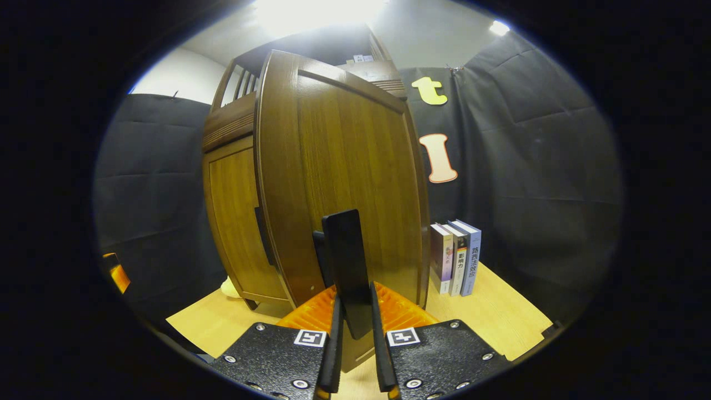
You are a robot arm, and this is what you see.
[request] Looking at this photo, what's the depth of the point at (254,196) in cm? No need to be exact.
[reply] 35
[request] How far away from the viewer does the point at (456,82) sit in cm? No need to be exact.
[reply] 76
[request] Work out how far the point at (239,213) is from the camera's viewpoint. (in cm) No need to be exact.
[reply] 36
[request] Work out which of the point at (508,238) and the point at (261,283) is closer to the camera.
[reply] point at (261,283)
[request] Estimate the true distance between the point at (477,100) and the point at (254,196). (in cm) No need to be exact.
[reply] 110
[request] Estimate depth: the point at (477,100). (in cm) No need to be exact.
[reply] 63
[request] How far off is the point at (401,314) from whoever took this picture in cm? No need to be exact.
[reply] 9
